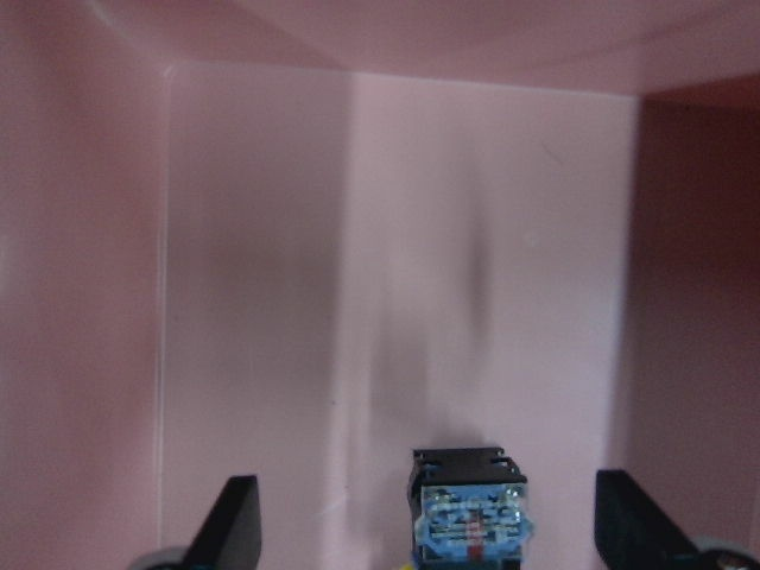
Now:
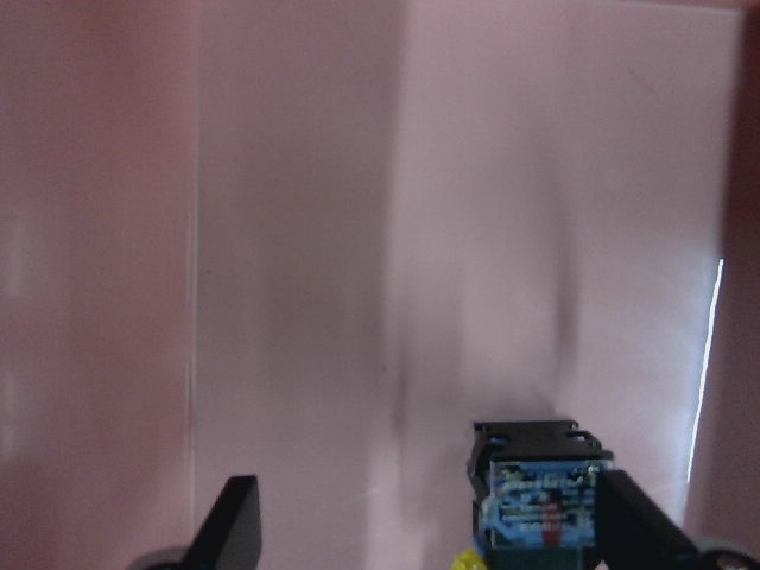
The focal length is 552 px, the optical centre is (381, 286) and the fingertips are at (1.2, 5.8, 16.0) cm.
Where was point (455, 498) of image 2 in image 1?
[397, 518]
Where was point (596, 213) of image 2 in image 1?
[519, 267]
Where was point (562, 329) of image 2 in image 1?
[491, 368]
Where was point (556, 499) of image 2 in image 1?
[478, 518]
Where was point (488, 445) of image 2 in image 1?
[423, 471]
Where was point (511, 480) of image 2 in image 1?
[439, 502]
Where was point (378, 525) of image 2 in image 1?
[329, 545]
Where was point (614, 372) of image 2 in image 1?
[535, 405]
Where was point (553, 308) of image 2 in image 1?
[483, 349]
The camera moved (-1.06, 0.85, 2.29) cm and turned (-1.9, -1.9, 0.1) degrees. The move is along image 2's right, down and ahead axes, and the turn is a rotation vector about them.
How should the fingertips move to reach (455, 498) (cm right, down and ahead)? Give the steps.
In image 1: (397, 518)
Lens distortion: small
Without the rotation = (397, 518) rotated by (1.9, 1.9, -0.1) degrees = (415, 497)
Disparity in x = 415 − 455 = -40 px
Pixels from centre = 415 − 381 = 34 px
Depth = (focal length × move right − pixels from centre × move ahead) ÷ disparity = (552 × (-1.06) − 34 × 2.29) ÷ (-40) = (-585.12 − 77.86) ÷ (-40) = -662.98 ÷ (-40) = 16.6 cm
Right of the camera = (x − centre x) × depth ÷ focal length = (455 − 381) × 16.6 ÷ 552 = 2.2 cm
Down from the camera = (y − centre y) × depth ÷ focal length = (498 − 286) × 16.6 ÷ 552 = 6.4 cm
From the fingertips = (right, down, depth) − fingertips = (2.2, 6.4, 16.6) − (1.2, 5.8, 16.0) = (1.0, 0.6, 0.6) cm
Is that point where the fingertips would close? maybe
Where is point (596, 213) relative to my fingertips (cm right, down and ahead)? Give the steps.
In image 1: (519, 267)
Lens distortion: small
Without the rotation = (519, 267) rotated by (1.9, 1.9, -0.1) degrees = (539, 248)
Disparity in x = 539 − 596 = -57 px
Pixels from centre = 539 − 381 = 158 px
Depth = (focal length × move right − pixels from centre × move ahead) ÷ disparity = (552 × (-1.06) − 158 × 2.29) ÷ (-57) = (-585.12 − 361.82) ÷ (-57) = -946.94 ÷ (-57) = 16.6 cm
Right of the camera = (x − centre x) × depth ÷ focal length = (596 − 381) × 16.6 ÷ 552 = 6.5 cm
Down from the camera = (y − centre y) × depth ÷ focal length = (213 − 286) × 16.6 ÷ 552 = -2.2 cm
From the fingertips = (right, down, depth) − fingertips = (6.5, -2.2, 16.6) − (1.2, 5.8, 16.0) = (5.3, -8.0, 0.6) cm
Is that point where the fingertips would close? no
